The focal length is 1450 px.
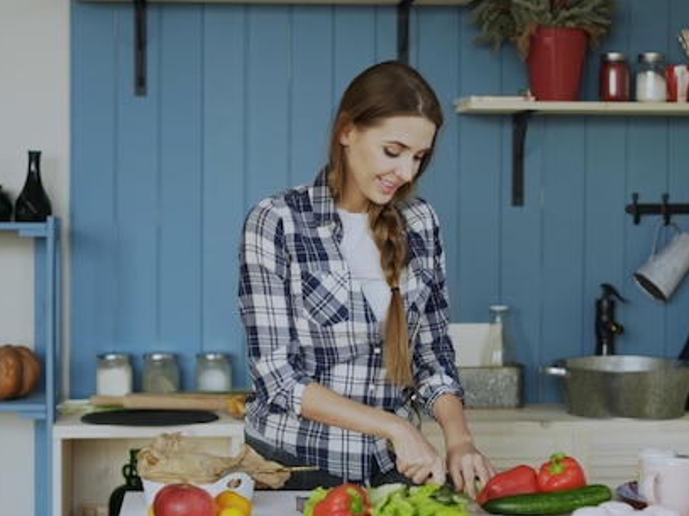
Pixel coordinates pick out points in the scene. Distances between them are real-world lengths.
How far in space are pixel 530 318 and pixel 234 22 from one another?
1239 millimetres

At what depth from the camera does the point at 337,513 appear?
2.18 meters

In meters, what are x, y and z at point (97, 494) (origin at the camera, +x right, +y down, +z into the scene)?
(-0.72, 0.69, 4.19)

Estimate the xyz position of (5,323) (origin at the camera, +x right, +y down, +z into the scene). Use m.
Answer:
(-0.98, 0.19, 4.20)

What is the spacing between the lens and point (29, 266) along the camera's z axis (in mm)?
4205

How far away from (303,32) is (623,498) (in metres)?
2.12

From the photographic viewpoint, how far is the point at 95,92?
4.20 metres

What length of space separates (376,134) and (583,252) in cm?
186

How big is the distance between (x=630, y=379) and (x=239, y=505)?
189cm

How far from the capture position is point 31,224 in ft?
12.9

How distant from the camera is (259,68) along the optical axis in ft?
13.9

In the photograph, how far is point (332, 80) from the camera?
426 cm

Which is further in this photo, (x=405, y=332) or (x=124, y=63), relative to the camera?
(x=124, y=63)

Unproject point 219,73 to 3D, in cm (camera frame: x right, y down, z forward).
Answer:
(-37, -54, 423)

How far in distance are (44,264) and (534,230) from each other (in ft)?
4.74

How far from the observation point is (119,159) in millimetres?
4216

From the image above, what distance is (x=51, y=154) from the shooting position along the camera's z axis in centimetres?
420

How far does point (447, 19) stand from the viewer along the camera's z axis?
4285 millimetres

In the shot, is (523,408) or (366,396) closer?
(366,396)

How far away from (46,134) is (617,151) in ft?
5.54
